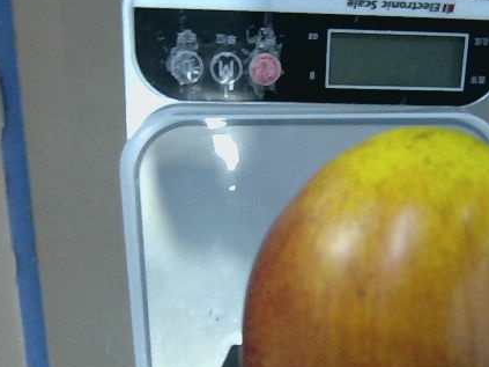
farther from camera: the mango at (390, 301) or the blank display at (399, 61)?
The blank display.
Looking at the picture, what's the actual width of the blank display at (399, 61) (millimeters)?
23 mm.
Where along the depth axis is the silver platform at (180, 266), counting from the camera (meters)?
0.244 m.
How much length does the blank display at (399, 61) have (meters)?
0.059 m.
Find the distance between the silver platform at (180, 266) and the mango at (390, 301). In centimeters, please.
16.0 cm.
